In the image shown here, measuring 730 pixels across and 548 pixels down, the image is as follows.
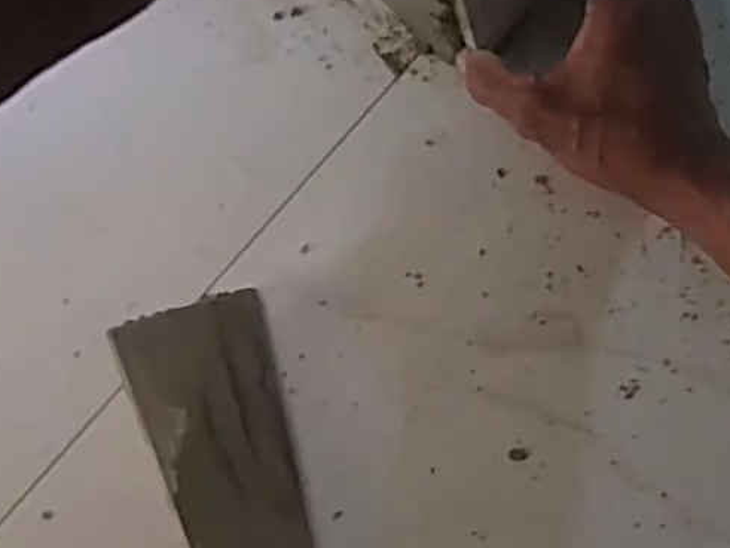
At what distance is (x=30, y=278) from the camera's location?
0.528 meters

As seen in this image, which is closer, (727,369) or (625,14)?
(625,14)

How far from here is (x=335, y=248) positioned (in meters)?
0.500

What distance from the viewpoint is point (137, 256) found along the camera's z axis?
0.520m

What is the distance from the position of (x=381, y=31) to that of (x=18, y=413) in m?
0.292

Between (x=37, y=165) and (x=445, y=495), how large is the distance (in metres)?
0.289

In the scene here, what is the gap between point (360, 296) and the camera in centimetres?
49.8

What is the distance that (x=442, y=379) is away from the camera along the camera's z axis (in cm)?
48.9

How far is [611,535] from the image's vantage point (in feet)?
1.556

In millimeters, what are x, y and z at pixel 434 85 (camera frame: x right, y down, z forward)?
(41, -106, 485)

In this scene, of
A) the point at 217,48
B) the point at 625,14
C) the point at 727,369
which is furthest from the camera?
the point at 217,48

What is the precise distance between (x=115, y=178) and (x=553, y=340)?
26.0cm

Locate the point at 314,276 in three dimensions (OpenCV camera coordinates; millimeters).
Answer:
(-25, 1, 503)

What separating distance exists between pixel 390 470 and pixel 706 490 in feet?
0.581

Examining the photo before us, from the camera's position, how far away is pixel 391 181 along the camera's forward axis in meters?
0.491

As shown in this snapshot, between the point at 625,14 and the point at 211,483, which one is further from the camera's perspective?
the point at 211,483

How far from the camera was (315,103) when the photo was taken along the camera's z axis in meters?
0.498

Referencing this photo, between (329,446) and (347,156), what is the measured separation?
0.531 ft

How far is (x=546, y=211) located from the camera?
47.4 centimetres

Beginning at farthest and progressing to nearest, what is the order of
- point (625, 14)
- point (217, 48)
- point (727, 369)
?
point (217, 48)
point (727, 369)
point (625, 14)

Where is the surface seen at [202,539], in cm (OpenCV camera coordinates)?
(-7.6, 13.2, 46.5)

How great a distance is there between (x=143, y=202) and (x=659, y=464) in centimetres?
32.3
